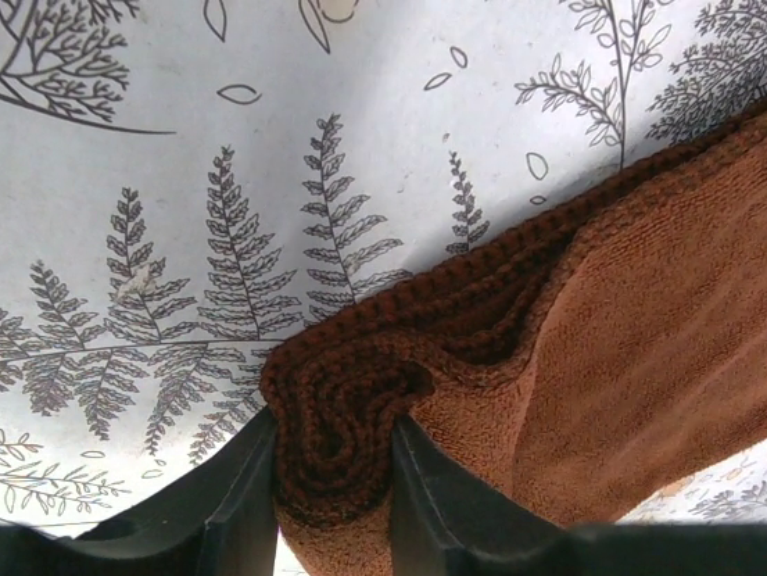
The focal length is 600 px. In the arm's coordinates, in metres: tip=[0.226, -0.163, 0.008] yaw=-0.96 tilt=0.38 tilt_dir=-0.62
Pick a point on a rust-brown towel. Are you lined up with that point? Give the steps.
Rust-brown towel: at (666, 322)
Spot straight below the gripper: (333, 417)
Error right in the image ≈ 0.096 m
Error up in the image ≈ 0.007 m
Image right, in the arm's axes = (cos(yaw), sin(yaw)) = (cos(-0.96), sin(-0.96)) = (0.574, -0.819)
Image up, in the arm's axes = (-sin(yaw), cos(yaw)) = (0.819, 0.574)
Move = error right * image right + error up * image up = 0.096 * (0.574, -0.819) + 0.007 * (0.819, 0.574) = (0.061, -0.075) m
Goal = tip + move = (0.226, -0.163) + (0.061, -0.075) = (0.287, -0.238) m
Distance to move = sqrt(0.061^2 + (-0.075)^2) = 0.097 m
Lined up (within 0.02 m)? 0.097 >= 0.02, so no
